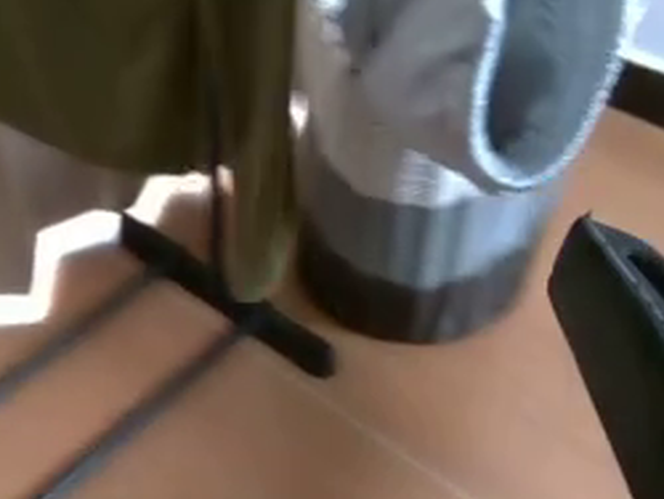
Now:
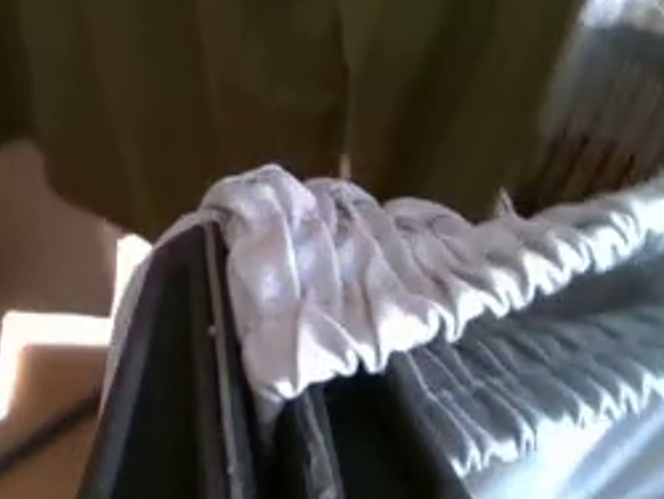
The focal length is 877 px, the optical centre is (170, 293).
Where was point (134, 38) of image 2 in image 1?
out of view
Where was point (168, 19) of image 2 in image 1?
out of view
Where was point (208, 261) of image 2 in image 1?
on the gripper
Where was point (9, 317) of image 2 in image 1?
out of view
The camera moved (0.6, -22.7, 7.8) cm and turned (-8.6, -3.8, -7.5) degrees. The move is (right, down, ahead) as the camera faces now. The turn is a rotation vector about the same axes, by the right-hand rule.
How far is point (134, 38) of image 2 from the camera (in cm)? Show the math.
Same point in image 1: out of view, so can't triangulate
Depth by eye ~ 55.6 cm
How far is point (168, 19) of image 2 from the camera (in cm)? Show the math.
Same point in image 1: out of view, so can't triangulate
Depth by eye ~ 54.2 cm
